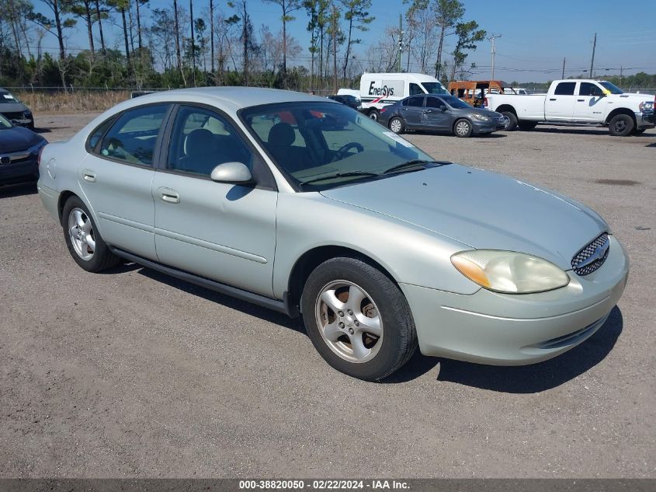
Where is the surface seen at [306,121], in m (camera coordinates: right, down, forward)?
(-0.16, -0.90, 4.12)

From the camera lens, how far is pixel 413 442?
2.81 meters

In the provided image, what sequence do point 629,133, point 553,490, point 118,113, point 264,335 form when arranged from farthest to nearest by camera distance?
point 629,133 > point 118,113 > point 264,335 > point 553,490

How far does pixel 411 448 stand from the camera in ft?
9.09

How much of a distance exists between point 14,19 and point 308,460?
56.3 m

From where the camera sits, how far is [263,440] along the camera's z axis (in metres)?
2.85

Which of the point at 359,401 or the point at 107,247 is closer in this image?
the point at 359,401

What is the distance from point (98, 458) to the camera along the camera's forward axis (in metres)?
2.73

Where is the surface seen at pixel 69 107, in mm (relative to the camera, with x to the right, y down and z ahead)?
(-16100, -8606, 35312)

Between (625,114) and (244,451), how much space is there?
20201mm

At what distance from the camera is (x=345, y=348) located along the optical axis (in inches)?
134

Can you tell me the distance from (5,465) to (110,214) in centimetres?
234

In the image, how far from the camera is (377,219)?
10.2 ft

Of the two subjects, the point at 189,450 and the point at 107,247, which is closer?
the point at 189,450

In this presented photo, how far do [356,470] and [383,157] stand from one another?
7.44 ft

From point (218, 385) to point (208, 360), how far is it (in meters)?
0.33

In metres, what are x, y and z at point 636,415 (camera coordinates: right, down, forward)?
(1.61, 0.89, 2.97)

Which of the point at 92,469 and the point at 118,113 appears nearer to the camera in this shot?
the point at 92,469

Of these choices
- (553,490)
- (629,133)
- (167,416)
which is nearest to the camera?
(553,490)

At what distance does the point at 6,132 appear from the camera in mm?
9008

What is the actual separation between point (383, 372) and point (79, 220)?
3327mm

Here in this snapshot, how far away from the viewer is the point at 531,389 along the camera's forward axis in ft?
10.7

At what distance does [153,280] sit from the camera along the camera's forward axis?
5.03 meters
